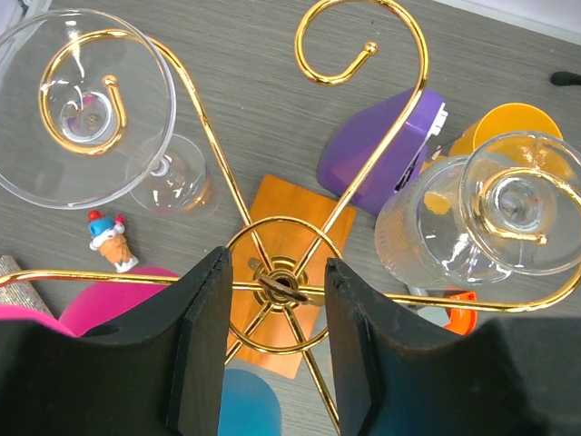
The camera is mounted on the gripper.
The spot at (x=391, y=341) appears at a camera distance of 2.7 inches.
The range from the camera to the spot at (x=363, y=393) is 2.8 inches.
Of the two, the spot at (x=549, y=241) and the spot at (x=554, y=117), the one nearest the camera is the spot at (x=549, y=241).
The estimated depth of the spot at (x=557, y=98) from the camera is 21.0 inches.
The camera is separated from the spot at (x=566, y=41) by 21.5 inches.
The camera is separated from the spot at (x=295, y=113) by 20.0 inches.
